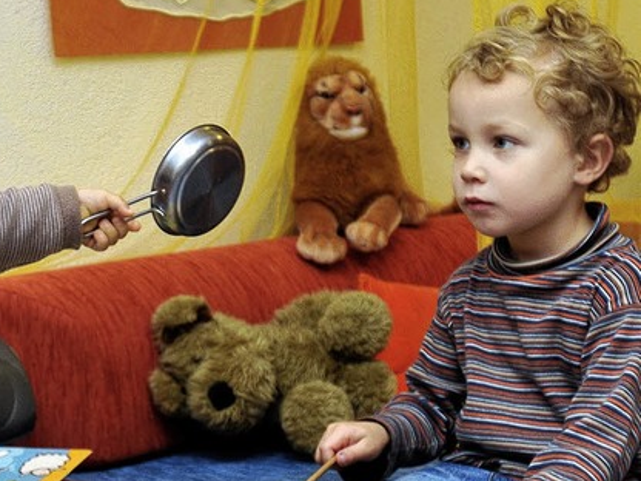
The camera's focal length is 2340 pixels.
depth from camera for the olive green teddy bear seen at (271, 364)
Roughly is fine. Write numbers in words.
two hundred fifty-three centimetres
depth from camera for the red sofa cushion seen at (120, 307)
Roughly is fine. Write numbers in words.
two hundred fifty-nine centimetres
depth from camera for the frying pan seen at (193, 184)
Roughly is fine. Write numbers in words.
two hundred five centimetres
